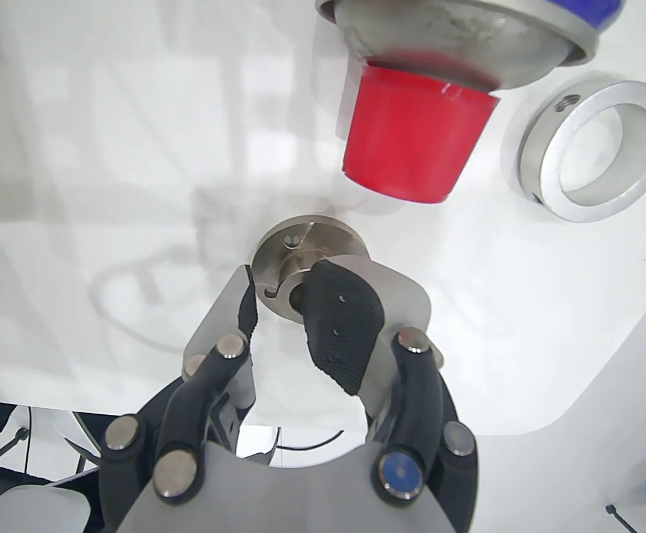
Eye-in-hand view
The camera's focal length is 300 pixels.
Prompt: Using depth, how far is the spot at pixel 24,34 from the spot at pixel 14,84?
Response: 21 mm.

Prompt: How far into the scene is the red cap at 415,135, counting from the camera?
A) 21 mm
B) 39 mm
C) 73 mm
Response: C)

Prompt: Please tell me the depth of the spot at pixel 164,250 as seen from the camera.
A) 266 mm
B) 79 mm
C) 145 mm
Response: C)

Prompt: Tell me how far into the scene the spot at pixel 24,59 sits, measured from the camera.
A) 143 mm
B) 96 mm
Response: B)

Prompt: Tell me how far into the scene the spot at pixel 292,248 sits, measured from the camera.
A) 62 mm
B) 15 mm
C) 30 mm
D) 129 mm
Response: D)

